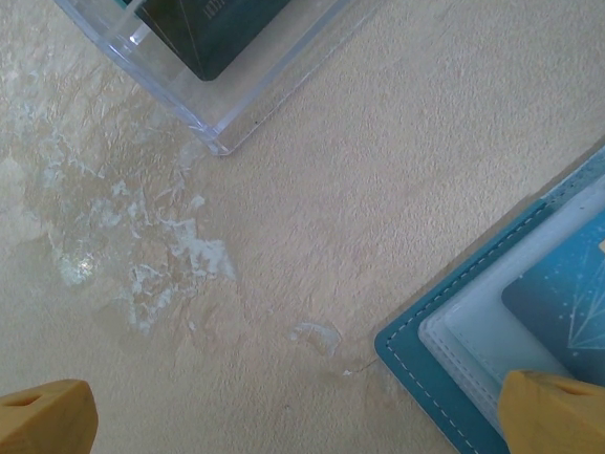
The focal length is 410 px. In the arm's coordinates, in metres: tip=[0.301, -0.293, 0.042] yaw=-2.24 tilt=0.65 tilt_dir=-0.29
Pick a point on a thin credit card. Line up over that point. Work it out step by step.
Thin credit card: pixel (569, 299)
Spot straight below the gripper: (316, 375)
Error right in the picture ~ 0.062 m
Error up in the picture ~ 0.022 m
Picture right, in the arm's axes = (cos(yaw), sin(yaw)) = (cos(-2.24), sin(-2.24)) = (-0.620, -0.784)
Picture up, in the arm's axes = (-sin(yaw), cos(yaw)) = (0.784, -0.620)
Move = error right * picture right + error up * picture up = 0.062 * (-0.620, -0.784) + 0.022 * (0.784, -0.620) = (-0.021, -0.062) m
New position = tip + move = (0.301, -0.293) + (-0.021, -0.062) = (0.280, -0.355) m
Distance to move = sqrt((-0.021)**2 + (-0.062)**2) = 0.065 m
Already lined up (within 0.02 m)? 0.065 >= 0.02, so no
